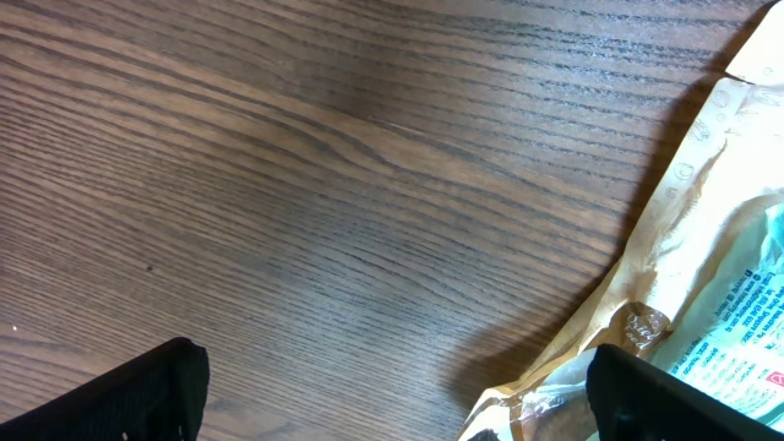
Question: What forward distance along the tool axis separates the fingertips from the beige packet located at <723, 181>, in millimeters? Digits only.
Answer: 49

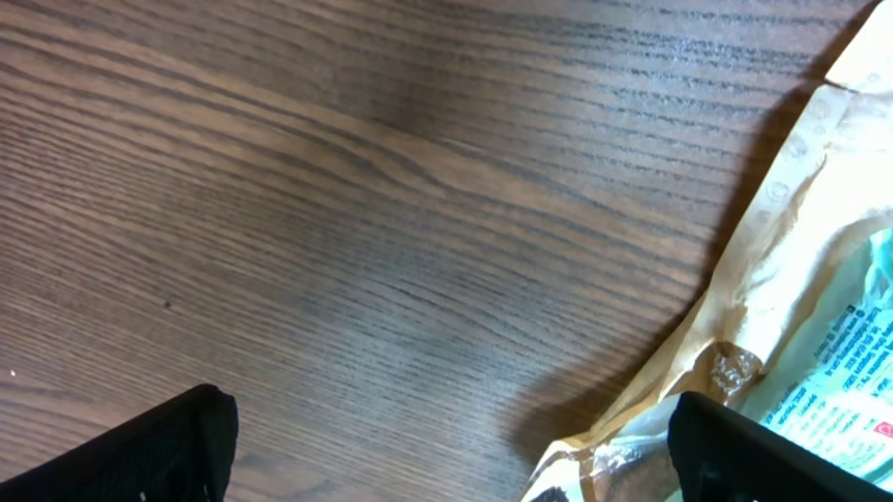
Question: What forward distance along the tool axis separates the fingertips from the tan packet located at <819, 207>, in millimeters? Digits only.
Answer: 43

